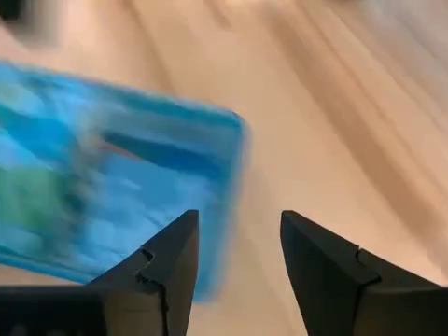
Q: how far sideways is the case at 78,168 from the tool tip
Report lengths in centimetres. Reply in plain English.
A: The left-right offset of the case at 78,168 with respect to the end effector is 10.1 cm to the left.
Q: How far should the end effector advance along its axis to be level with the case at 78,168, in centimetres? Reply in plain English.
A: To be level with the case at 78,168, the gripper must still advance 9.2 cm.
